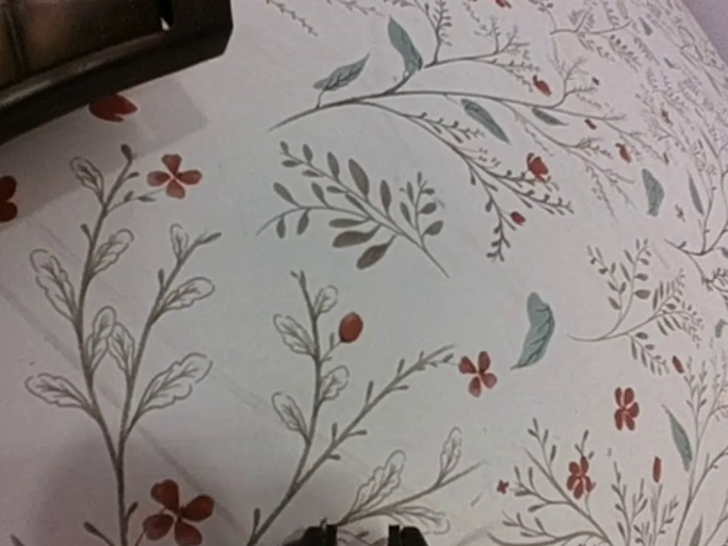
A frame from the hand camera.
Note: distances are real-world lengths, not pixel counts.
point (x=664, y=50) to point (x=451, y=437) dist: 39.6 centimeters.
spatial distance point (x=483, y=363) to point (x=310, y=442): 5.4 centimeters.
point (x=310, y=442) camera distance: 10.3 centimeters.
point (x=474, y=310) distance from viewpoint: 13.6 centimeters.
distance camera to point (x=483, y=363): 13.1 centimeters.
depth at point (x=63, y=86): 7.6 centimeters.
point (x=85, y=256) camera depth: 9.5 centimeters.
